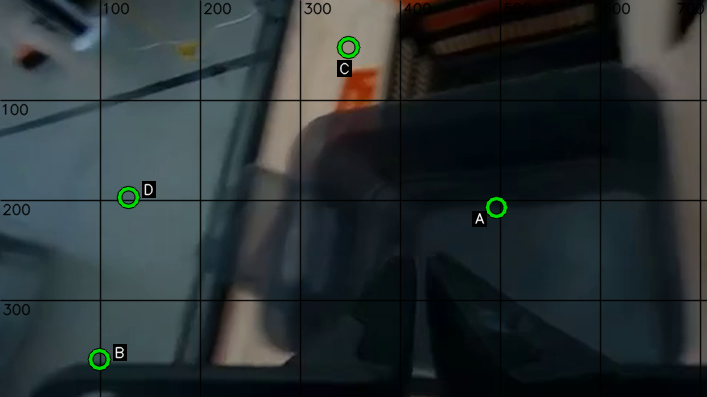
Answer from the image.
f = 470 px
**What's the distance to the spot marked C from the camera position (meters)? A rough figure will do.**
Roughly 0.7 metres.

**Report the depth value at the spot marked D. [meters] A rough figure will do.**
Roughly 2.3 metres.

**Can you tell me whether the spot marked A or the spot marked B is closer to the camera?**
The spot marked A.

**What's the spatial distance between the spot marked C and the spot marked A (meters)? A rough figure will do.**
Roughly 0.4 metres.

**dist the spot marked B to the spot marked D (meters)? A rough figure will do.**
Roughly 0.8 metres.

